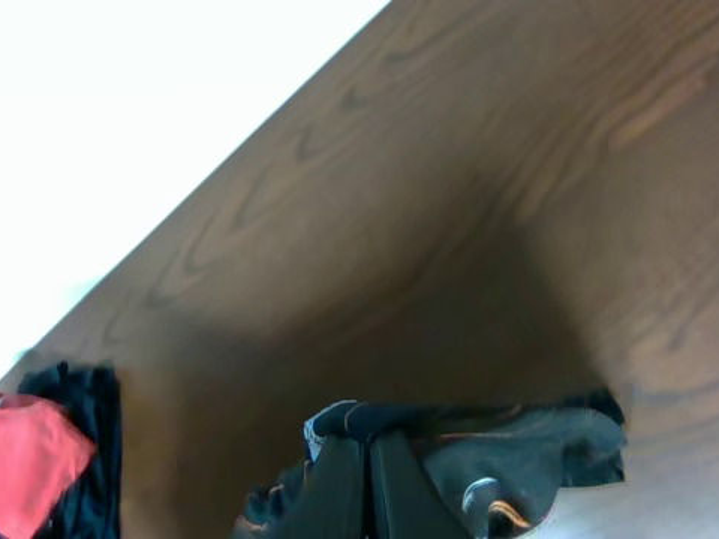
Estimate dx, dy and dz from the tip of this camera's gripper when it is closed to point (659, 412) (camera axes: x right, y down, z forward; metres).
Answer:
(0.260, 0.090, 0.321)

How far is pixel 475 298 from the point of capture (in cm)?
51.2

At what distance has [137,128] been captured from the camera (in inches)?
23.93

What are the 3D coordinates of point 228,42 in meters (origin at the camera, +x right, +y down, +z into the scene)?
(-0.154, -0.268, 0.572)

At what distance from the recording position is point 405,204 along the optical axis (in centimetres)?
57.4

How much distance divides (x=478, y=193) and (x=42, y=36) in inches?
18.40

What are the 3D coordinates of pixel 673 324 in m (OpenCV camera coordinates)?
(0.276, 0.048, 0.422)

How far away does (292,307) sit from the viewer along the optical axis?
62.7cm

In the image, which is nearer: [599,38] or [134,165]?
[599,38]

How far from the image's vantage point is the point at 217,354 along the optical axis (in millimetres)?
677

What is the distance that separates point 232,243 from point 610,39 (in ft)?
1.720

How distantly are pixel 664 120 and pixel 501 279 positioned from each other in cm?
21.3

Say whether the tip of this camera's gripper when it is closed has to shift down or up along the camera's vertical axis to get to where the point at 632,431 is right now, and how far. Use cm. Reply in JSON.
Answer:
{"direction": "down", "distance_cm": 10.8}

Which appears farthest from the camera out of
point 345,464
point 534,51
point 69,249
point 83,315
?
point 83,315

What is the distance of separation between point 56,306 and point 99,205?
241 millimetres

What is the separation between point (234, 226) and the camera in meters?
0.704

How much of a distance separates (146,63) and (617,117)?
0.507 m

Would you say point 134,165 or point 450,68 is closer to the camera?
point 450,68

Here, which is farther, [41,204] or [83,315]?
[83,315]

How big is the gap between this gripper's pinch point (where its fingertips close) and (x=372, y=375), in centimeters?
47.0

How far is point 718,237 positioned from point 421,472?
0.466 metres

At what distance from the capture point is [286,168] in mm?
675

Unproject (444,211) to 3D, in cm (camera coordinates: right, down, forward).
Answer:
(9.6, -6.5, 54.8)

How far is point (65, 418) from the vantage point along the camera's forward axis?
69.8cm

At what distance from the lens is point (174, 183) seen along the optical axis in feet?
2.339

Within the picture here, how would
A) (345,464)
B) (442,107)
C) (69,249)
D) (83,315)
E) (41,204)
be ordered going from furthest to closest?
1. (83,315)
2. (69,249)
3. (41,204)
4. (442,107)
5. (345,464)

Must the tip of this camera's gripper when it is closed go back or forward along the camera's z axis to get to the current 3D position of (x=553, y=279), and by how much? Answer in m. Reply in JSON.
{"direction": "forward", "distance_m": 0.382}
